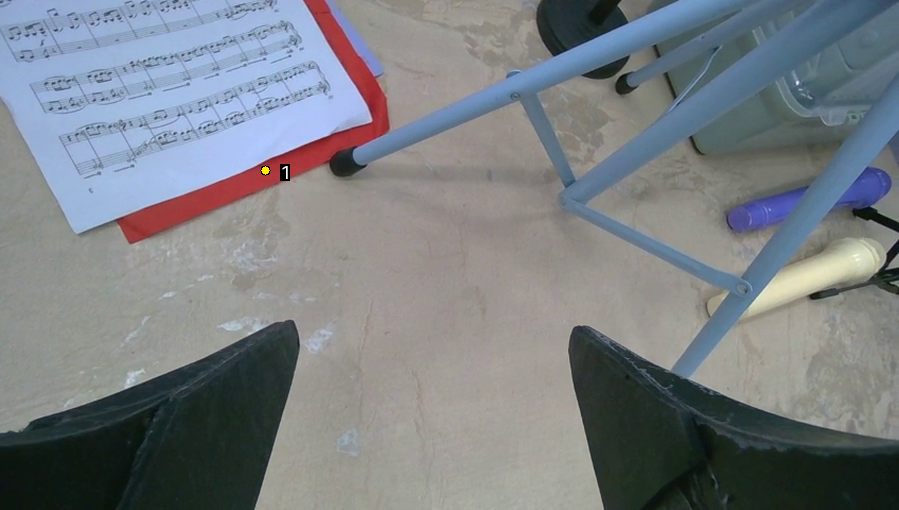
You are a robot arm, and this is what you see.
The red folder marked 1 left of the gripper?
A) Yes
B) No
A
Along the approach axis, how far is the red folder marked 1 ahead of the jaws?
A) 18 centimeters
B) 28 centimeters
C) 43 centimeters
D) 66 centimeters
A
